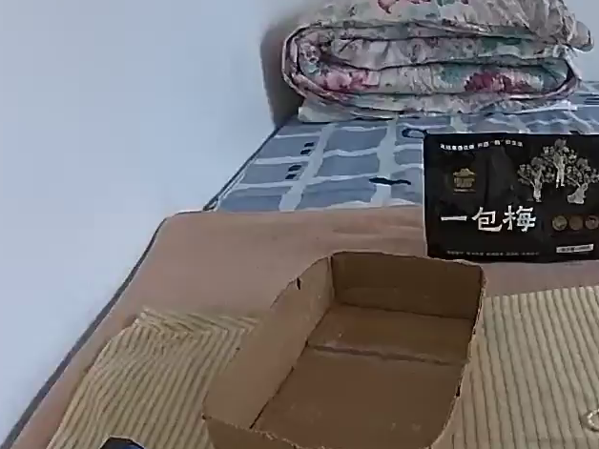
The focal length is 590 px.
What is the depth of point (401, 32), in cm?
129.3
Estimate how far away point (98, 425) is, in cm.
47.0
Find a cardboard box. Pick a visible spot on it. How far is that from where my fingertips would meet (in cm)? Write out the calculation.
Where the fingertips would meet: pixel (384, 434), depth: about 13.1 cm
Cardboard box: pixel (339, 392), depth: about 49.5 cm
Forward = object depth - fingertip depth = 49.5 - 13.1 = 36.4 cm
Right of the fingertips: about -4.0 cm
Down from the fingertips: about 6.0 cm
Total distance = sqrt(forward^2 + right^2 + down^2) = sqrt(36.4^2 + (-4.0)^2 + 6.0^2) = 37.1 cm
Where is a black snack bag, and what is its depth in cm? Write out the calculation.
Location: (504, 197)
Opposite edges: (522, 134), (522, 259)
Size in the image = 259 - 134 = 125 px
Real size: about 14.7 cm
Depth = focal length * real size / size in the image = 590 * 14.7 / 125 = 69.4 cm
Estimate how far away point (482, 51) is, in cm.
131.4
